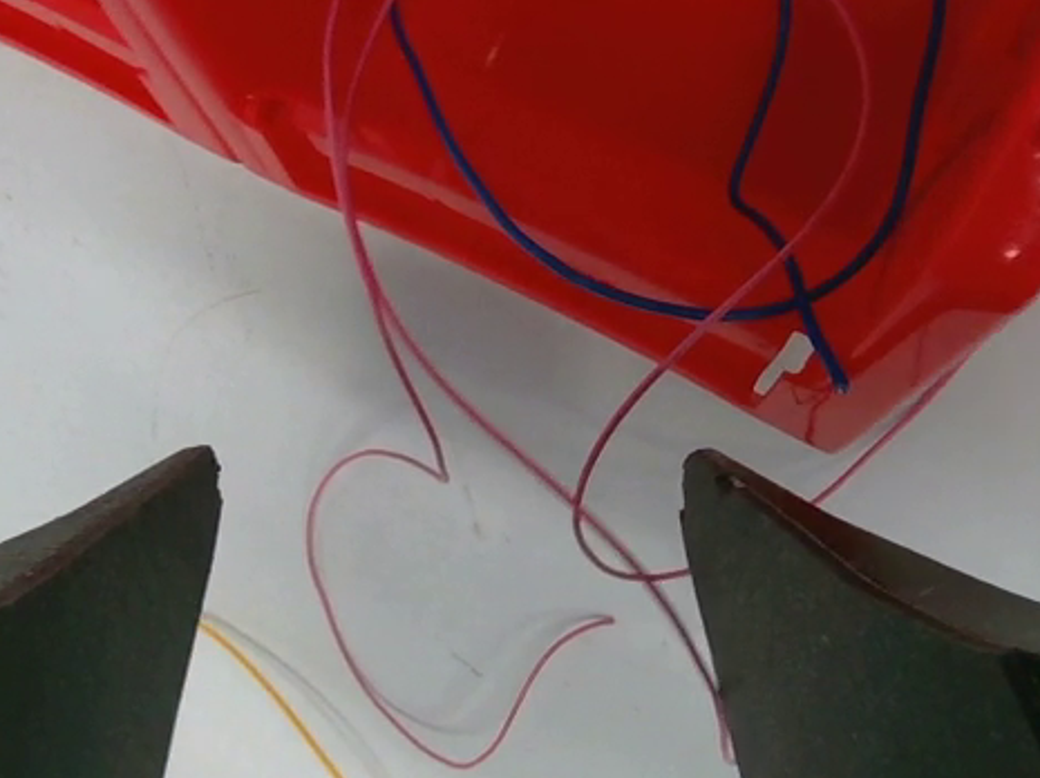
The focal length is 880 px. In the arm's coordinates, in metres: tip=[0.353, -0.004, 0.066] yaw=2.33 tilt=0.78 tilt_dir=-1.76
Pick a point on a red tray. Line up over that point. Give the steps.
Red tray: at (596, 45)
Spot straight below the gripper: (566, 395)
Error right in the picture ≈ 0.007 m
Error up in the picture ≈ 0.071 m
Picture right, in the arm's axes = (cos(yaw), sin(yaw)) = (cos(2.33), sin(2.33)) = (-0.688, 0.725)
Picture up, in the arm's axes = (-sin(yaw), cos(yaw)) = (-0.725, -0.688)
Move = error right · picture right + error up · picture up = 0.007 · (-0.688, 0.725) + 0.071 · (-0.725, -0.688) = (-0.056, -0.044) m
New position = tip + move = (0.353, -0.004) + (-0.056, -0.044) = (0.297, -0.048) m
Distance to move = √((-0.056)² + (-0.044)²) = 0.071 m
Already lined up (within 0.02 m)? 0.071 ≥ 0.02, so no
